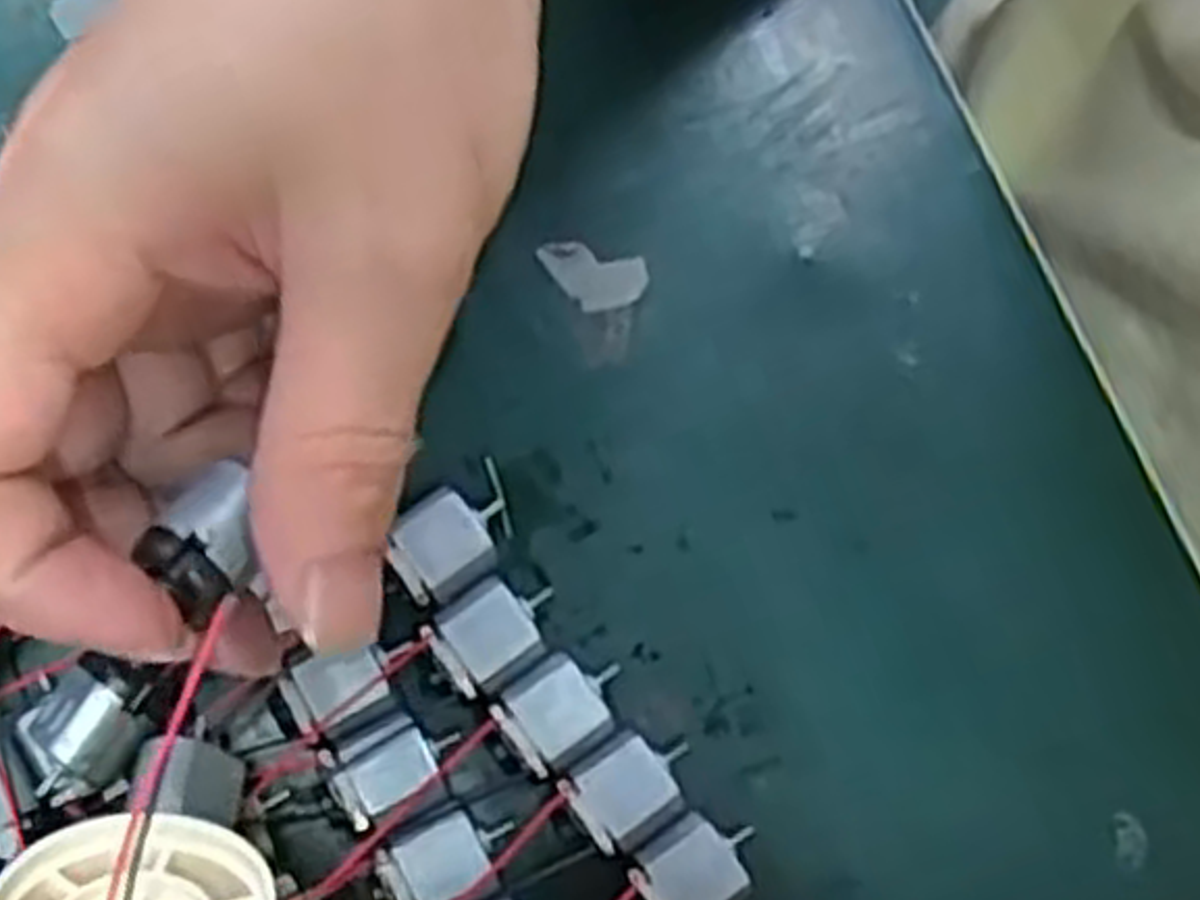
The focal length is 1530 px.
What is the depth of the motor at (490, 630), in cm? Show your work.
Opposite edges: (445, 670), (551, 588)
Real span ≈ 2.7 cm
Span in pixels = √((551 - 445)² + (670 - 588)²) = 134 px
Depth = focal length × real span / span in pixels = 1530 × 2.7 / 134 = 30.8 cm
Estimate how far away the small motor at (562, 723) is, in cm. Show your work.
Opposite edges: (512, 747), (618, 666)
Real span ≈ 2.6 cm
Span in pixels = √((618 - 512)² + (747 - 666)²) = 133 px
Depth = focal length × real span / span in pixels = 1530 × 2.6 / 133 = 29.9 cm
